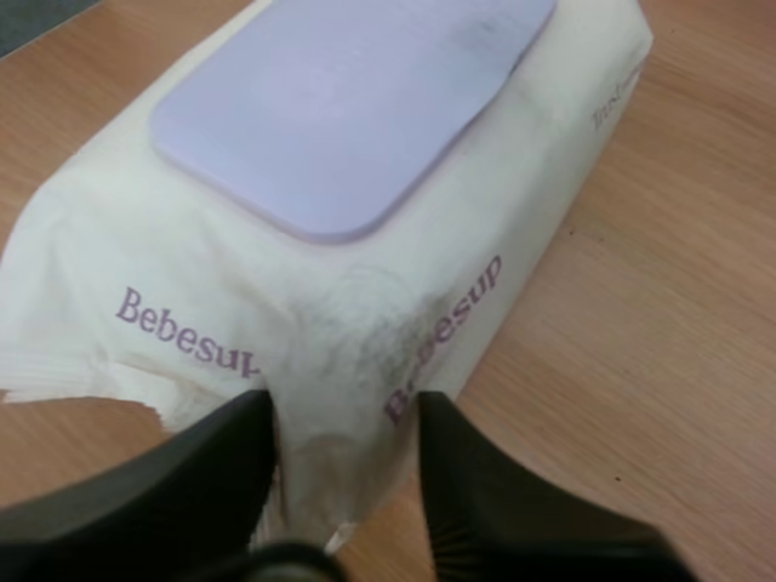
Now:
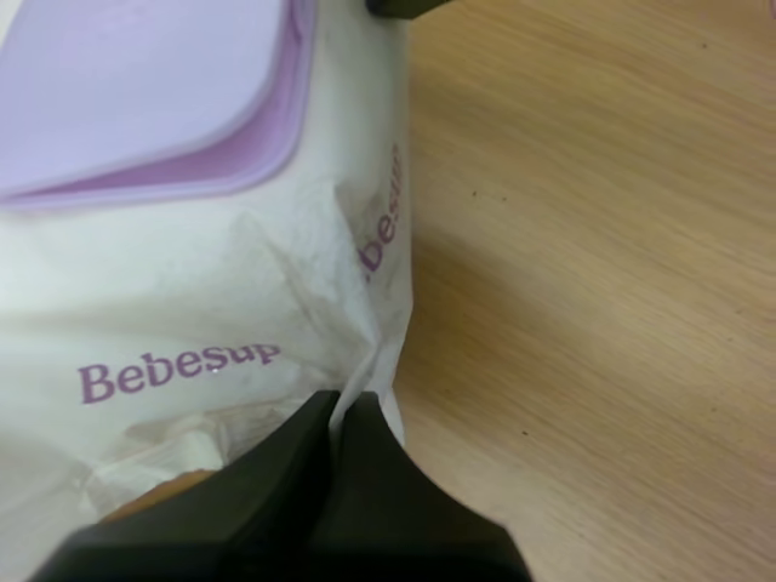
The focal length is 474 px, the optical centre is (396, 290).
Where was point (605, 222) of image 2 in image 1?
[706, 269]
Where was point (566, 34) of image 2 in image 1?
[670, 74]
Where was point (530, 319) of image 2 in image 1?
[626, 363]
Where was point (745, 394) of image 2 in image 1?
out of view
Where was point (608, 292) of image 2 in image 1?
[707, 342]
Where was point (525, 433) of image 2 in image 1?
[618, 479]
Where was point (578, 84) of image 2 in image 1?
[681, 125]
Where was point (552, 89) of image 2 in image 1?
[653, 129]
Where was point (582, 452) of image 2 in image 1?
[677, 505]
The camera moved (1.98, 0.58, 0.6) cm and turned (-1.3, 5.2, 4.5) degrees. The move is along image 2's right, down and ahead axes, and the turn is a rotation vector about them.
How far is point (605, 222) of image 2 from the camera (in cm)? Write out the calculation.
Match in image 1: (706, 269)
Lens distortion: small
With the camera's turn undone = (706, 269) rotated by (1.3, -5.2, -4.5) degrees = (646, 238)
Shift in x = 646 - 605 = 41 px
Pixels from centre = 646 - 396 = 250 px
Depth = (focal length × move right - pixels from centre × move ahead) / shift = (474 × 1.98 - 250 × 0.6) / 41 = (938.52 - 150) / 41 = 788.52 / 41 = 19.2 cm
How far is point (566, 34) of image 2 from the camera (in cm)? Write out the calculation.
Match in image 1: (670, 74)
Lens distortion: small
With the camera's turn undone = (670, 74) rotated by (1.3, -5.2, -4.5) degrees = (601, 52)
Shift in x = 601 - 566 = 35 px
Pixels from centre = 601 - 396 = 205 px
Depth = (focal length × move right - pixels from centre × move ahead) / shift = (474 × 1.98 - 205 × 0.6) / 35 = (938.52 - 123) / 35 = 815.52 / 35 = 23.3 cm
